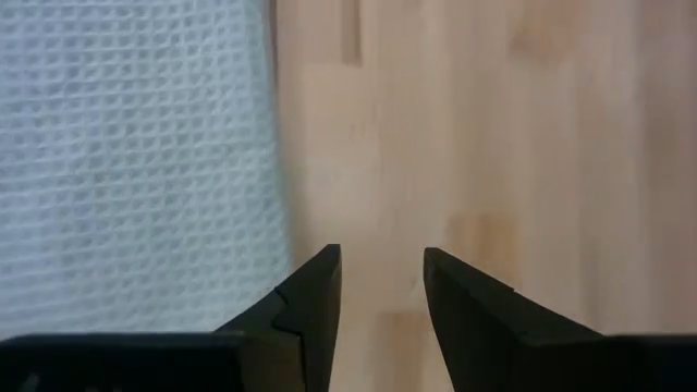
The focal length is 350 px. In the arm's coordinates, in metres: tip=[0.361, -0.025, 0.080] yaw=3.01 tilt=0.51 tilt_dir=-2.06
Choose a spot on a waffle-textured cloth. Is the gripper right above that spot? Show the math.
Waffle-textured cloth: pixel (130, 163)
Going straight down, the gripper lands at: (345, 255)
Offset right in the picture ~ -0.100 m
Offset up in the picture ~ 0.041 m
Picture right, in the arm's axes = (cos(yaw), sin(yaw)) = (cos(3.01), sin(3.01)) = (-0.991, 0.131)
Picture up, in the arm's axes = (-sin(yaw), cos(yaw)) = (-0.131, -0.991)
Move = offset right * picture right + offset up * picture up = -0.100 * (-0.991, 0.131) + 0.041 * (-0.131, -0.991) = (0.094, -0.054) m
New position = tip + move = (0.361, -0.025) + (0.094, -0.054) = (0.455, -0.079) m
Distance to move = sqrt(0.094**2 + (-0.054)**2) = 0.108 m
Lined up (within 0.02 m)? 0.108 >= 0.02, so no
